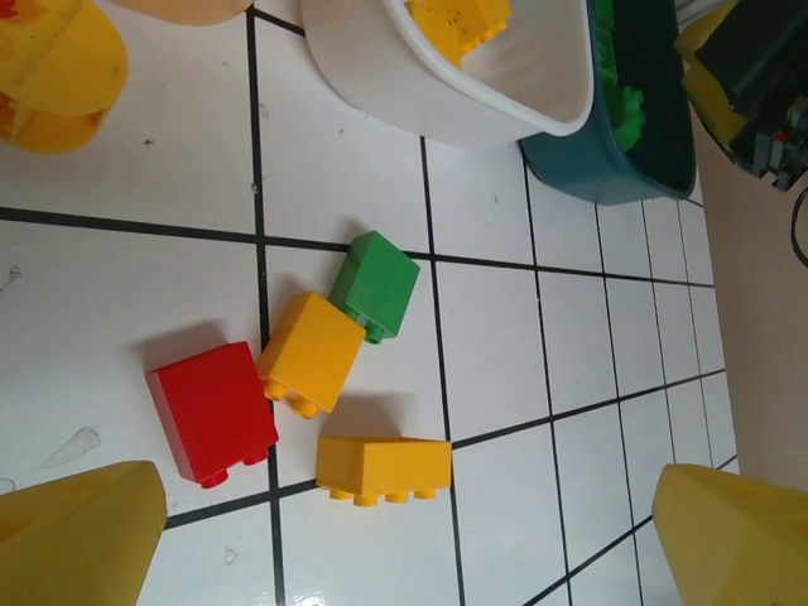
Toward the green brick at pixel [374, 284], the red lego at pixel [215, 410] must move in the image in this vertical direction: up.
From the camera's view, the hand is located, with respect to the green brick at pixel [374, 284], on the right.
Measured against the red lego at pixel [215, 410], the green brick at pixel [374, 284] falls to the right in the image.
